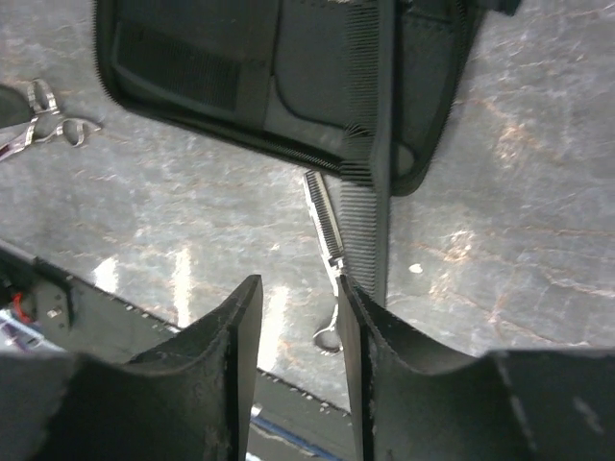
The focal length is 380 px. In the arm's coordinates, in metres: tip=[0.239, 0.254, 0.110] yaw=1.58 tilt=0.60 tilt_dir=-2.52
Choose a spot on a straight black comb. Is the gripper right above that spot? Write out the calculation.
Straight black comb: at (370, 19)
Where the gripper would land: (360, 207)
Error right in the image ~ 0.003 m
Error up in the image ~ 0.102 m
Image right, in the arm's axes = (cos(yaw), sin(yaw)) = (cos(1.58), sin(1.58)) = (-0.009, 1.000)
Image up, in the arm's axes = (-sin(yaw), cos(yaw)) = (-1.000, -0.009)
Move = error right * image right + error up * image up = 0.003 * (-0.009, 1.000) + 0.102 * (-1.000, -0.009) = (-0.102, 0.002) m
Target = tip + move = (0.239, 0.254) + (-0.102, 0.002) = (0.137, 0.256) m
Distance to move = sqrt((-0.102)**2 + 0.002**2) = 0.102 m
Lined up (within 0.02 m)? 0.102 >= 0.02, so no
